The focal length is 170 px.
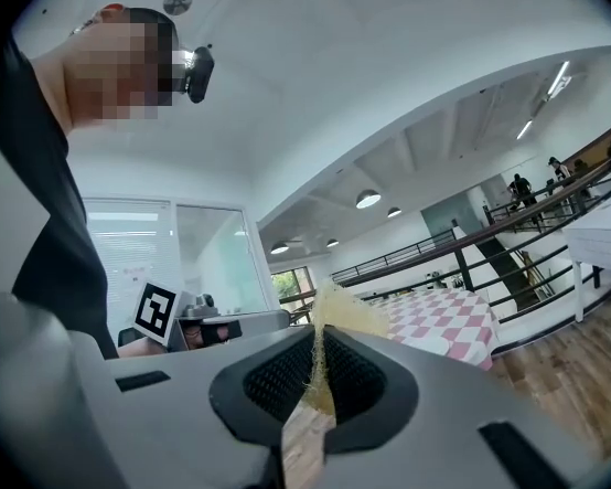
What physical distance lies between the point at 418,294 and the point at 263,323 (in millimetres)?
1168

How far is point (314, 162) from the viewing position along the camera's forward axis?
5.653 feet

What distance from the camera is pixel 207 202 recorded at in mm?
1839

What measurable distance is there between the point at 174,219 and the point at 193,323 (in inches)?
73.50

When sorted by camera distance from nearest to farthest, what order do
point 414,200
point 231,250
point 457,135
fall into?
1. point 231,250
2. point 457,135
3. point 414,200

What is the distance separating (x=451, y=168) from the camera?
4.193m

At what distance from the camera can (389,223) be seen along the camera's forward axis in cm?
601.0

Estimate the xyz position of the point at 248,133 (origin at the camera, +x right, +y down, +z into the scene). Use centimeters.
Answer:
(-87.6, -165.2, 215.5)

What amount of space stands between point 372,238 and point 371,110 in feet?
18.630

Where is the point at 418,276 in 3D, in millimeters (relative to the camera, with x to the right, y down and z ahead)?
(4071, 1186, 5159)

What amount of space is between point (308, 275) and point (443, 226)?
17.541 ft

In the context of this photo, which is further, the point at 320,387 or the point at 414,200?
the point at 414,200

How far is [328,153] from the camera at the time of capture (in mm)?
1614

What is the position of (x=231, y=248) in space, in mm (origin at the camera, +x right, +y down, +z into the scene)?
(-951, 58, 2045)

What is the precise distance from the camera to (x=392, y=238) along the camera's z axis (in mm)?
5971

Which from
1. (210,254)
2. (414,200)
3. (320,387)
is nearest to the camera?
(320,387)

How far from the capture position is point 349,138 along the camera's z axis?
4.782ft

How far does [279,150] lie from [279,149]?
0.017 m

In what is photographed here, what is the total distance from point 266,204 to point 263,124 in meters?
1.209

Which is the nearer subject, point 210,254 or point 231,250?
point 210,254

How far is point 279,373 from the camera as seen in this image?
0.231 ft

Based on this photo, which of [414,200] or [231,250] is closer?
[231,250]

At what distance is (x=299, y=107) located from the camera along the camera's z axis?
1.858 metres
